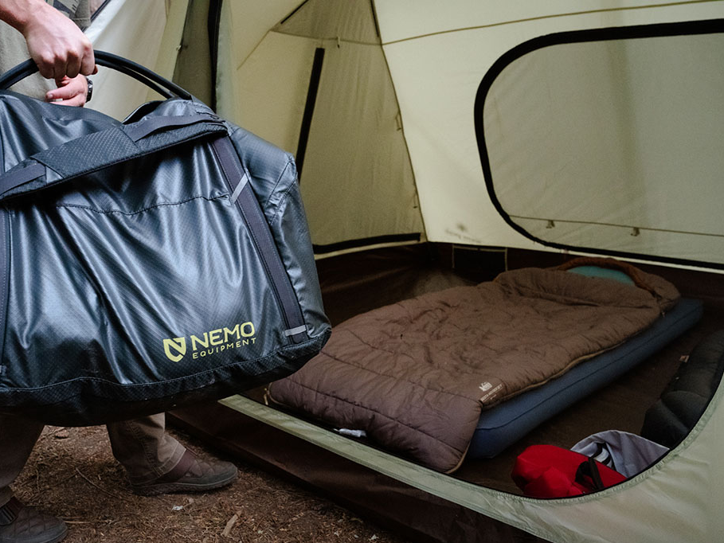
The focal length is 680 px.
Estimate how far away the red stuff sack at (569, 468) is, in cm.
174.4
